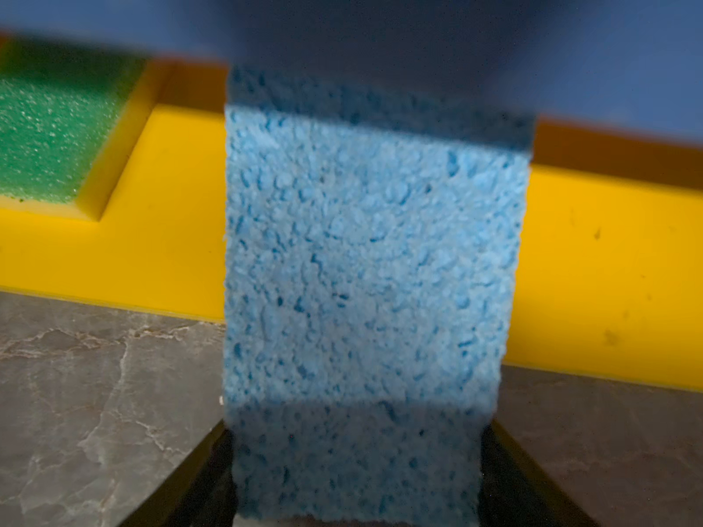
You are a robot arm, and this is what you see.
Operator: Tell me the distance from the camera to the light blue foam sponge at (364,255). Answer in centimetres. Reply in plain English.
Robot: Estimated at 7.2 cm.
Operator: camera to pixel (119,303) longer than camera to pixel (431,412)?
Robot: Yes
Operator: depth from camera for pixel (588,456)
Answer in centimetres. Reply in plain English.
Robot: The camera is 13.7 cm from pixel (588,456).
